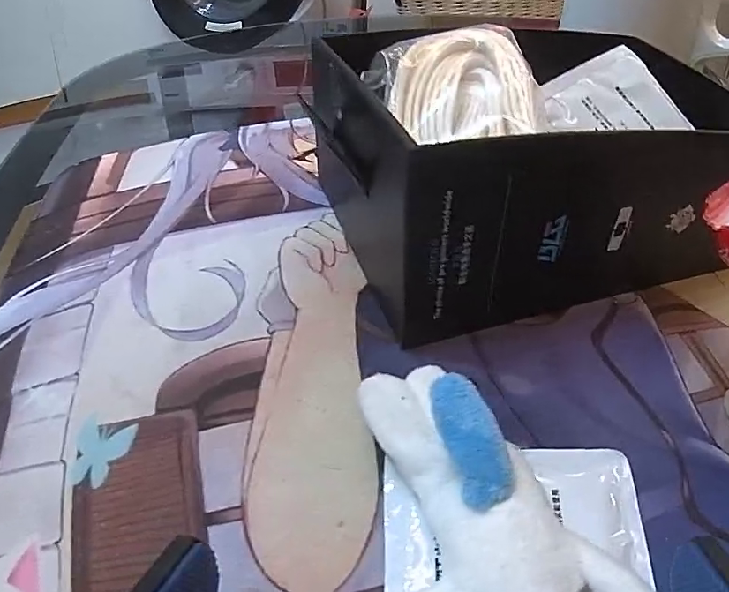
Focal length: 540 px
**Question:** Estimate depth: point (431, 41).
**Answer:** roughly 202 millimeters

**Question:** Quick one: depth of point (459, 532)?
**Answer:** roughly 112 millimeters

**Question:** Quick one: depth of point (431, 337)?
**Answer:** roughly 180 millimeters

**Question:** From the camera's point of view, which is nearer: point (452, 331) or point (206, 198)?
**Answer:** point (452, 331)

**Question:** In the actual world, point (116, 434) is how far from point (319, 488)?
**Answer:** roughly 72 millimeters

